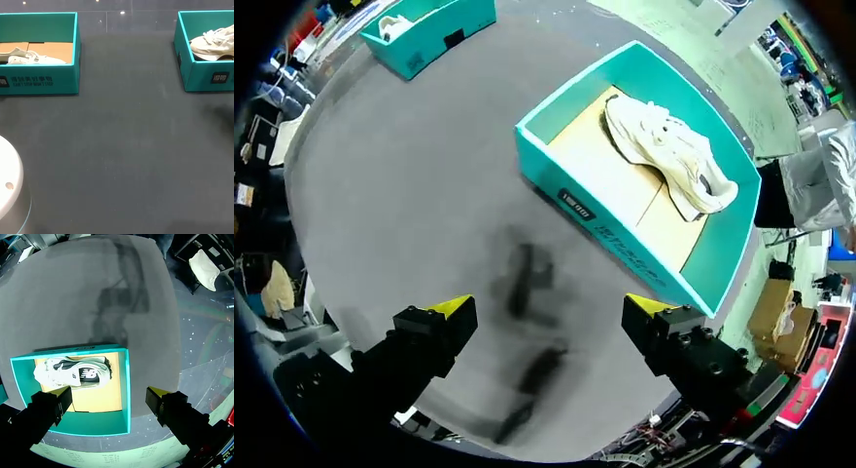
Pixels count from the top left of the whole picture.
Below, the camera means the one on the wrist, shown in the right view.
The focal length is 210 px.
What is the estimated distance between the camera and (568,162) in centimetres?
33.9

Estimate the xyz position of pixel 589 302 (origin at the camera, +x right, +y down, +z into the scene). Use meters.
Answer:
(0.068, 0.132, 0.332)

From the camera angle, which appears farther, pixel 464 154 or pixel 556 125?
pixel 464 154

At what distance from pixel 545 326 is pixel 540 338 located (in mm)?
25

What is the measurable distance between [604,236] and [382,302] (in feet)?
1.457

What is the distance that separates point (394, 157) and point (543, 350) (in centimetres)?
47.7

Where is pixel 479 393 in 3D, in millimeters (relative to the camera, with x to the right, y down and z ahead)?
(-144, 346, 298)

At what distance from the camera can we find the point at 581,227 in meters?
0.340

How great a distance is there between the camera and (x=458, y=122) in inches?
13.19

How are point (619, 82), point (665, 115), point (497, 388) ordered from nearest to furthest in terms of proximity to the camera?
point (665, 115), point (497, 388), point (619, 82)

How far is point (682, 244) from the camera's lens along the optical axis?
0.350 meters

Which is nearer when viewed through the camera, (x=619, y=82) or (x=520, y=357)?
(x=520, y=357)

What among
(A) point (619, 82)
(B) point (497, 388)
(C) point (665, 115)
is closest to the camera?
(C) point (665, 115)

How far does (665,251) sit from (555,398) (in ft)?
1.219

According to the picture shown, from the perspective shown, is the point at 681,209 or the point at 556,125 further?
the point at 681,209

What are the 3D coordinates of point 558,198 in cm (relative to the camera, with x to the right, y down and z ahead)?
(1.2, -3.8, 30.1)

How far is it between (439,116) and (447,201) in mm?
184

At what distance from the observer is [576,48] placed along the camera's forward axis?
36.9 centimetres

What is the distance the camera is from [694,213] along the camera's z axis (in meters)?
0.321

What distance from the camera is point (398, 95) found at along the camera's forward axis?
0.326 metres

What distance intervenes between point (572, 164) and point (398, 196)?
1.092 feet

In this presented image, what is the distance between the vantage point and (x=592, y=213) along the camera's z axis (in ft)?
0.802

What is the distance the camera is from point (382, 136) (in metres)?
0.318
